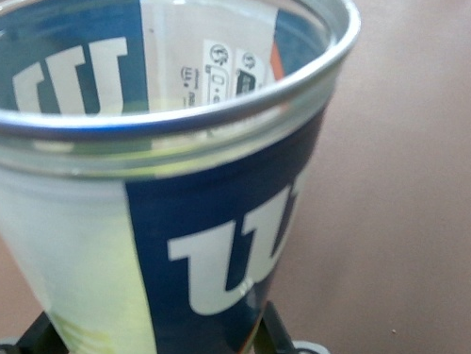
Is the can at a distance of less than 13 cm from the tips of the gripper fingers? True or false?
True
